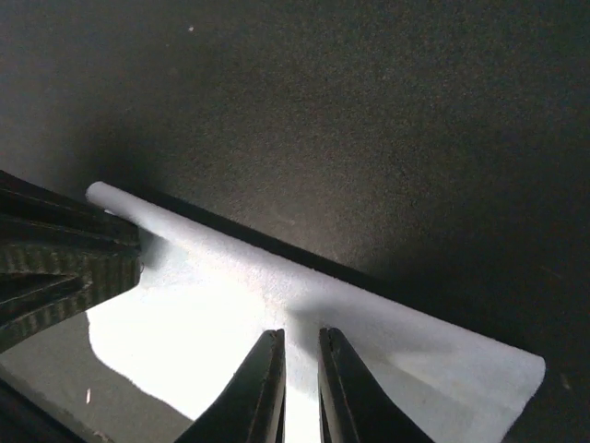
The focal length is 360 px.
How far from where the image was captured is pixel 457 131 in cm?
8.3

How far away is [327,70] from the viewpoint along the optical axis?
93 millimetres

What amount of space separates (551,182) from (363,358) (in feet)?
0.20

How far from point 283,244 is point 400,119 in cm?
4.6

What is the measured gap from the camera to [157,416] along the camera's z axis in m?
0.13

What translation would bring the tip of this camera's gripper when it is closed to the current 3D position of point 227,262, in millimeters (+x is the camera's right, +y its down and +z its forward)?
(-22, -21, 12)

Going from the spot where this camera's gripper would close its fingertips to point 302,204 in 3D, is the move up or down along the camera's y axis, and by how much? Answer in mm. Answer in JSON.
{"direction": "up", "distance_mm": 38}

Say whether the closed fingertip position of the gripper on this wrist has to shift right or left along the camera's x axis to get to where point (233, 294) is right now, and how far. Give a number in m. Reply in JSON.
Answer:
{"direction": "left", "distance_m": 0.020}

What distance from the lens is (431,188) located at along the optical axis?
0.286 feet

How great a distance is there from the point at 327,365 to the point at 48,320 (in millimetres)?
81

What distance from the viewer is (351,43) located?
8.9cm

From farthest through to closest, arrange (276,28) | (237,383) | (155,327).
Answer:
(155,327) → (276,28) → (237,383)

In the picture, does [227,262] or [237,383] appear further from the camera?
[227,262]

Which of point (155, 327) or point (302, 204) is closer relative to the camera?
point (302, 204)

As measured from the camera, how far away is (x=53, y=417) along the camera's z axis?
0.515 feet

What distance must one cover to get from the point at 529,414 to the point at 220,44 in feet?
0.41

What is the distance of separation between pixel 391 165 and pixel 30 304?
0.336ft

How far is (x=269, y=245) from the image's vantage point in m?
0.11

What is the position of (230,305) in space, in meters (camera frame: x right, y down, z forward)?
(-0.019, 0.026, 0.112)

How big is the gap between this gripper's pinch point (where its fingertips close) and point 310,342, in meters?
0.008

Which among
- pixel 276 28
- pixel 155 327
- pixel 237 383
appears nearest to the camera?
pixel 237 383

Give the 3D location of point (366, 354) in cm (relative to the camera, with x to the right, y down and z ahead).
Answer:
(2.0, 3.5, 9.6)

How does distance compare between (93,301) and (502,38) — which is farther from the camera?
(93,301)

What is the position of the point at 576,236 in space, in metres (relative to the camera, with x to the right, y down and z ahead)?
(0.062, 0.003, 0.078)

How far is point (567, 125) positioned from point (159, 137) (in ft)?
0.36

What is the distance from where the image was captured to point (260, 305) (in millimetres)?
107

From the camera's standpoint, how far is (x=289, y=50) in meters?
0.10
